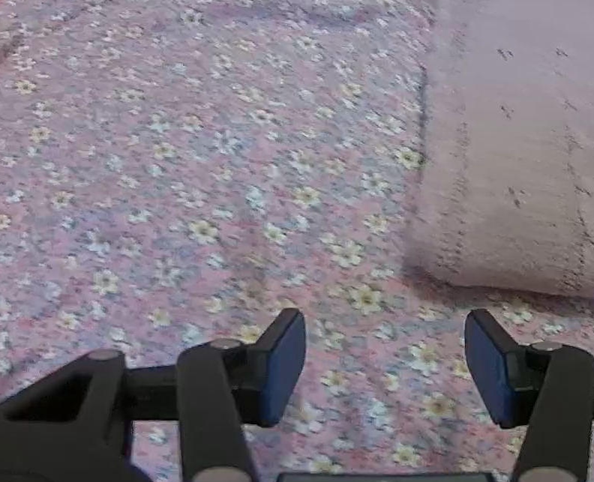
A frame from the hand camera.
Going straight from pixel [550, 232] to the floral bedspread at pixel [151, 143] covers 18.1 cm.
The estimated distance from pixel [122, 157] to pixel [227, 258] is 7.8 cm.
Between pixel [475, 142] and pixel [183, 74], the distance is 15.3 cm.
The distance of pixel [38, 112] from pixel [181, 227] is about 11.7 cm.
From the viewpoint of this photo, pixel [181, 227] is 22.8 cm away.
